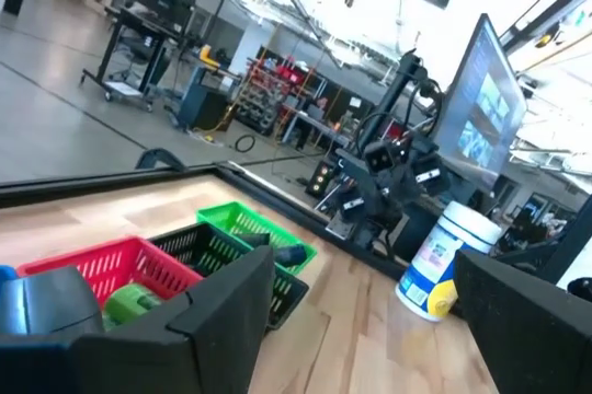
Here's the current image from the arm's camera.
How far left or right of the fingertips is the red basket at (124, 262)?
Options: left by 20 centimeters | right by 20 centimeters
left by 20 centimeters
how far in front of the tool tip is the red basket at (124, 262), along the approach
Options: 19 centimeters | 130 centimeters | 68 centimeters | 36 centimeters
19 centimeters
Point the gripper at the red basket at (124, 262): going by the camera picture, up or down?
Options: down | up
down
